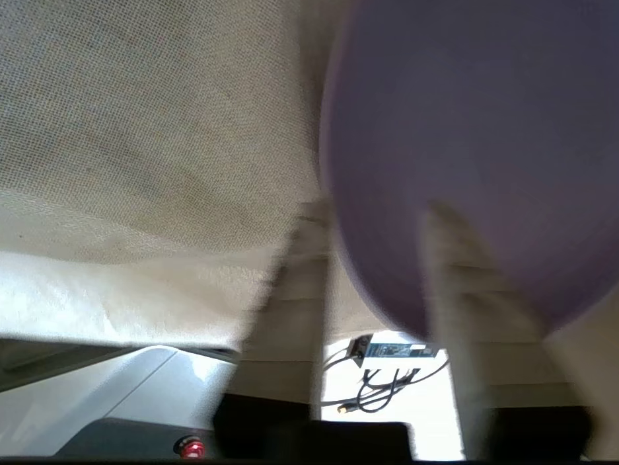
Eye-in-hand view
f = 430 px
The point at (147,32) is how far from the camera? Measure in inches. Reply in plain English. The z-distance from the camera to the point at (147,32) is 4.9 inches.
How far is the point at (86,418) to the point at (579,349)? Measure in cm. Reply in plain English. The segment joining the point at (86,418) and the point at (579,349) has a length of 43.0 centimetres.
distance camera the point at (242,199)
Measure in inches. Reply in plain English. From the viewpoint of this photo, the point at (242,199) is 6.3 inches away.
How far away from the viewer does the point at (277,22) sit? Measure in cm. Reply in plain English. The distance from the camera to the point at (277,22) is 12.8 centimetres.
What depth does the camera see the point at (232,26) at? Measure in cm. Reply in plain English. In this image, the depth of the point at (232,26) is roughly 12.7 centimetres.
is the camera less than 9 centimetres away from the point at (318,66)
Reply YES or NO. NO
